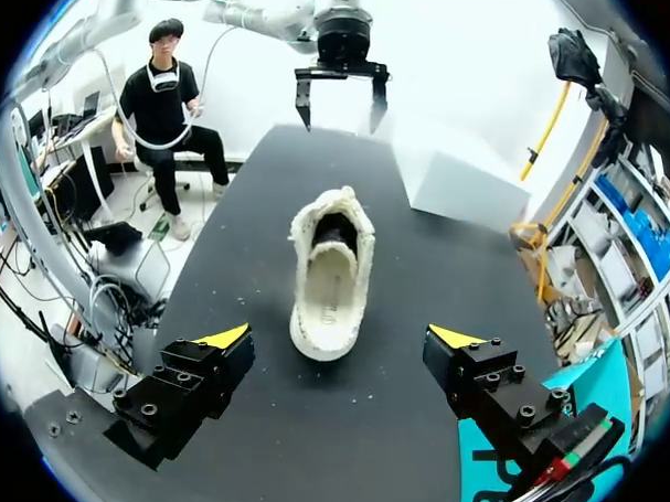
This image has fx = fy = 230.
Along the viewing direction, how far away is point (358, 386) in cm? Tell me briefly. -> Close to 22.8 centimeters.
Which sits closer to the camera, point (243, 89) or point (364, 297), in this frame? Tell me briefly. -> point (364, 297)
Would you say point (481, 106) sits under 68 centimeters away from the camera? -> nope
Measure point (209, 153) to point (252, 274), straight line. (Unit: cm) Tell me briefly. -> 128.3 centimeters
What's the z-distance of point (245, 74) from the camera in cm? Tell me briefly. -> The camera is 111.6 centimeters from point (245, 74).
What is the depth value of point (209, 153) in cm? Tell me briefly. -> That's 120.1 centimeters.
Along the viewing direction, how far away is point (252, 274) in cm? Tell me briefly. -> Somewhere near 30.3 centimeters.
